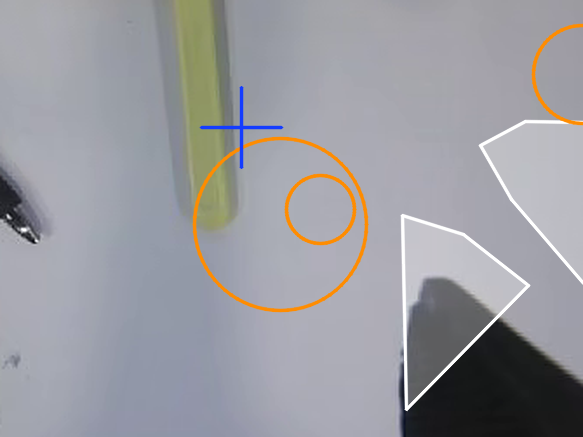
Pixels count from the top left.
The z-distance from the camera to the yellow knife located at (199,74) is 31.0 centimetres.
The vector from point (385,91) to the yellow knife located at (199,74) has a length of 6.9 centimetres.
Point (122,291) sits 33.8 centimetres from the camera.
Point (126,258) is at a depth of 33.5 centimetres.
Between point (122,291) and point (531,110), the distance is 16.9 centimetres.
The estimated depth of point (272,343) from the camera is 34.1 centimetres.
